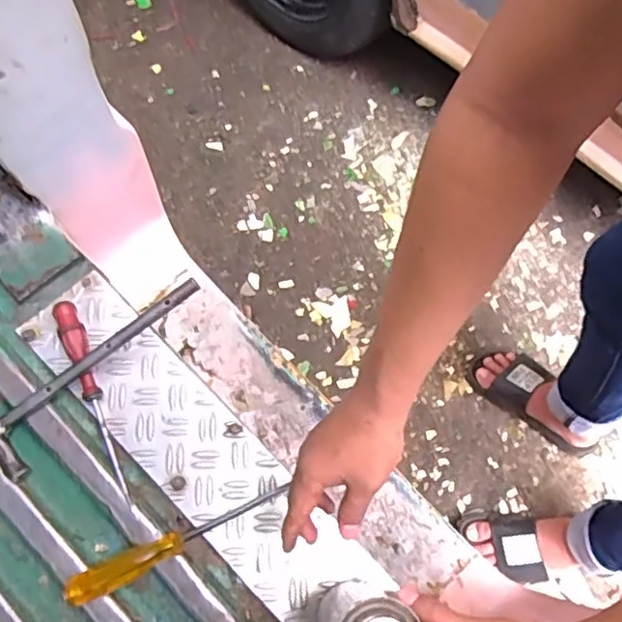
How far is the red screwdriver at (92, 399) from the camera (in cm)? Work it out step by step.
Edge pixels: (53, 304), (131, 503)
Physical size across the line of sight ≈ 21.6 cm
Size in pixels = √((131 − 53)² + (503 − 304)²) = 214 px
Focal length ≈ 630 px
Distance = focal length × physical size ÷ size in pixels = 630 × 21.6 ÷ 214 = 63.6 cm
